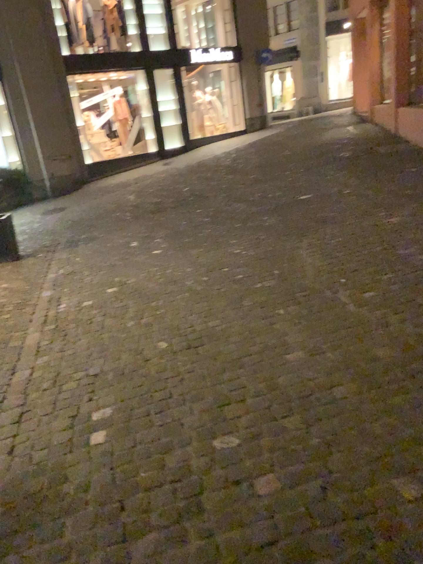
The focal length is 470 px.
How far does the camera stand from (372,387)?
7.11 feet

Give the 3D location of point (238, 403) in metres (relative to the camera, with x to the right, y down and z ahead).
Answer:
(0.13, 0.61, 2.26)

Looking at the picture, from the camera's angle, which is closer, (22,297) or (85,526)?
(85,526)

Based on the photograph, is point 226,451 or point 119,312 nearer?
point 226,451

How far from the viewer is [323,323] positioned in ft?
9.37

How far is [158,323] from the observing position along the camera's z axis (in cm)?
340

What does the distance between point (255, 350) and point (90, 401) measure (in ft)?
3.16

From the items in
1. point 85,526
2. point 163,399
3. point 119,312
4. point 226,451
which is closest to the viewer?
point 85,526

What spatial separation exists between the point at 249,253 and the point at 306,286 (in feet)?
3.75

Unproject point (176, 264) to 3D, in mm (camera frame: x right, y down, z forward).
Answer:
(-342, -114, 4684)

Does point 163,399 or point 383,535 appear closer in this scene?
point 383,535

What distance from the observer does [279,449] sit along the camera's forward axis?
6.26ft

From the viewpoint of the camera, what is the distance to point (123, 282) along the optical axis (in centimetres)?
450

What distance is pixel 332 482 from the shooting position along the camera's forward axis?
169cm

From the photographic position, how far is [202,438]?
2062mm

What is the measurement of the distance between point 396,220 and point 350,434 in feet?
10.5

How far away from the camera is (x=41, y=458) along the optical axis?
2.17 meters

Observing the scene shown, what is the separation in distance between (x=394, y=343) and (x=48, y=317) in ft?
9.18

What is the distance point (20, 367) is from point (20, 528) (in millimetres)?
1543

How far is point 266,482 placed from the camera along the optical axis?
1.75 metres

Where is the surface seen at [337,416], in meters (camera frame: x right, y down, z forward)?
(0.55, 0.61, 2.03)

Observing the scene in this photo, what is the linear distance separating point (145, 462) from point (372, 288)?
196cm

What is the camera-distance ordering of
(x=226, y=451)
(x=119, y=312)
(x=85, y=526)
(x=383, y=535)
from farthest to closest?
1. (x=119, y=312)
2. (x=226, y=451)
3. (x=85, y=526)
4. (x=383, y=535)
